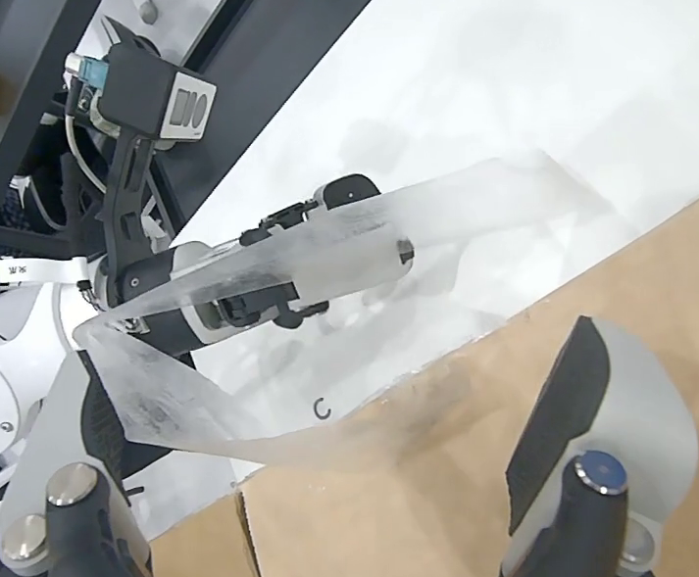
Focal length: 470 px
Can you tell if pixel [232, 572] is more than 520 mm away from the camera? no
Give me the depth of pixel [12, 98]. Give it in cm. 52.0
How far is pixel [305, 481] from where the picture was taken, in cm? 19.8
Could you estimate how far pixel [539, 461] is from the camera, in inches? 3.4
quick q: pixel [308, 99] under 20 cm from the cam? no
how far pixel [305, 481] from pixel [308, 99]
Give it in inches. 14.2
